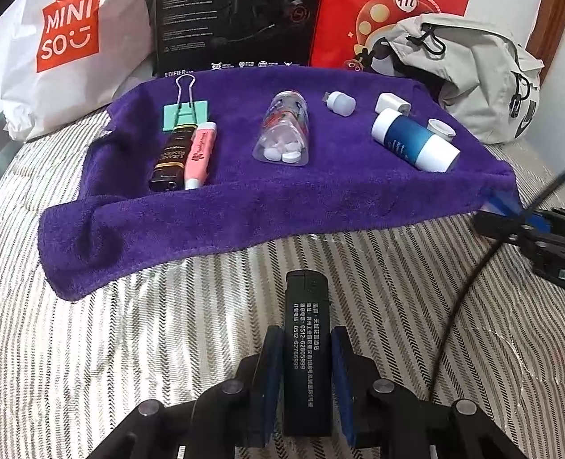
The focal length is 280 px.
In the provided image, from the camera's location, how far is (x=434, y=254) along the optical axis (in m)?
0.164

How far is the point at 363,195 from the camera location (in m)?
0.153

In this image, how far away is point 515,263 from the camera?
0.543 ft

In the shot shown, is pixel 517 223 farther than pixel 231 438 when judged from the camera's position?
Yes

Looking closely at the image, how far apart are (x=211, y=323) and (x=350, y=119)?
0.236 meters

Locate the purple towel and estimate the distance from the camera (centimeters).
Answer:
[239,195], 13.6 centimeters

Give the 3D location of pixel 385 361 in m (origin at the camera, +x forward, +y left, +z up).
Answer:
(0.117, -0.050, -0.064)

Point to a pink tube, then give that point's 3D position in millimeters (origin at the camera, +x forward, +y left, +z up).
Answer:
(200, 155), at (186, 59, 54)

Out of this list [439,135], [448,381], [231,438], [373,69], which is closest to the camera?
[231,438]

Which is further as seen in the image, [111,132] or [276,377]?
[111,132]

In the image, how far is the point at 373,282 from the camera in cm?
14.7

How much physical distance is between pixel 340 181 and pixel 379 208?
0.035m

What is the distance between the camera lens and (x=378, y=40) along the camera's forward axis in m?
0.298

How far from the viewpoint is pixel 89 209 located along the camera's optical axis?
0.117 meters

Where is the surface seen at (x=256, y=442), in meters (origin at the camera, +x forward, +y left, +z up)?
(0.059, 0.009, -0.058)

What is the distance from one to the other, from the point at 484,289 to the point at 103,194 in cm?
25.2

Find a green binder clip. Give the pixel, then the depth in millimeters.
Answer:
(185, 113), 225 millimeters

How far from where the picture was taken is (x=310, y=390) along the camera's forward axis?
0.317ft

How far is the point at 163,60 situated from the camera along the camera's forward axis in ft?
0.972

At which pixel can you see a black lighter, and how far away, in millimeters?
(307,347), 107 millimeters

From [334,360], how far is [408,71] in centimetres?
42.0

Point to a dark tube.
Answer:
[172, 160]

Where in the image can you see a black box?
(239, 12)
